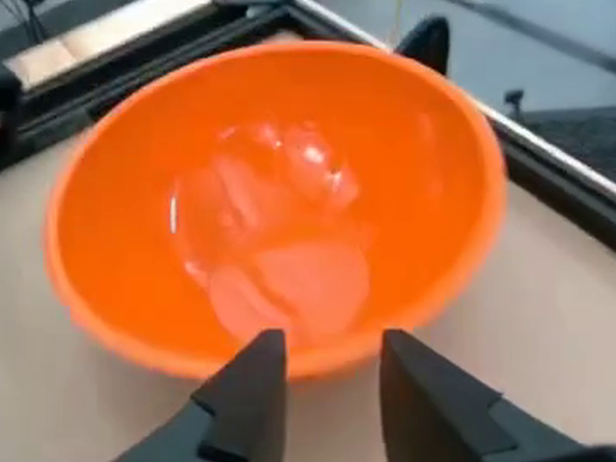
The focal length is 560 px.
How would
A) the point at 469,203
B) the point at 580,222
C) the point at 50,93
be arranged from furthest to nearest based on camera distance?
1. the point at 50,93
2. the point at 580,222
3. the point at 469,203

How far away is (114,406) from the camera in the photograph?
1.116ft

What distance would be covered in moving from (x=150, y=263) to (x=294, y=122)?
13.9 cm

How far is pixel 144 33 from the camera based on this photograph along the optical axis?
629mm

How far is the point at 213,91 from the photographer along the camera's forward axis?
1.243 feet

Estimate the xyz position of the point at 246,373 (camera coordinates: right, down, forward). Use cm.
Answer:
(-0.9, 2.1, 8.1)

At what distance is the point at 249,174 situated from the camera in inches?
15.56

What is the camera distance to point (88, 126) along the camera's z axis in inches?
21.68

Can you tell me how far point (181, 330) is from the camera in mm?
328

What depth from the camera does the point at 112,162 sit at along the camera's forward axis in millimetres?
344

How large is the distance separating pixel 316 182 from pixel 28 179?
0.290 metres

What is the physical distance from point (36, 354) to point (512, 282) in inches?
12.92

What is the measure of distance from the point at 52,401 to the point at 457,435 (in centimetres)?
34.7

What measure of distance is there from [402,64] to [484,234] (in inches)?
5.40

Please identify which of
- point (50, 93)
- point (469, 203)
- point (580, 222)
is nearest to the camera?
point (469, 203)

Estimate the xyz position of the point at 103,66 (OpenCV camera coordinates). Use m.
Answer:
(-0.220, -0.177, 0.589)

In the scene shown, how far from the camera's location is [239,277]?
0.378m

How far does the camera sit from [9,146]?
327 millimetres

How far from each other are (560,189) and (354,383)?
0.671 feet

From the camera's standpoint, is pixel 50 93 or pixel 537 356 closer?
pixel 537 356

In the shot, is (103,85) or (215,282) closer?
(215,282)

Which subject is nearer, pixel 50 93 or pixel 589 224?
pixel 589 224

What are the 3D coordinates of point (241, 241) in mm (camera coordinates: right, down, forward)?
(-48, 8, 390)
